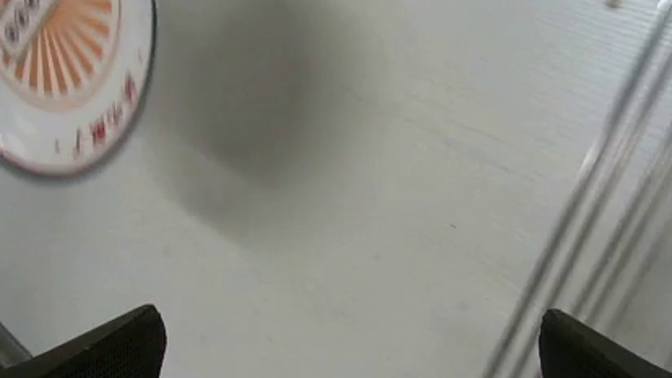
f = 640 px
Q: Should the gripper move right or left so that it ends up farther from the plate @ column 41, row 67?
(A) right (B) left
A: (A) right
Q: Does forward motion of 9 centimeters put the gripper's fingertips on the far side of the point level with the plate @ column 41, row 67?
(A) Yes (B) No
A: (B) No
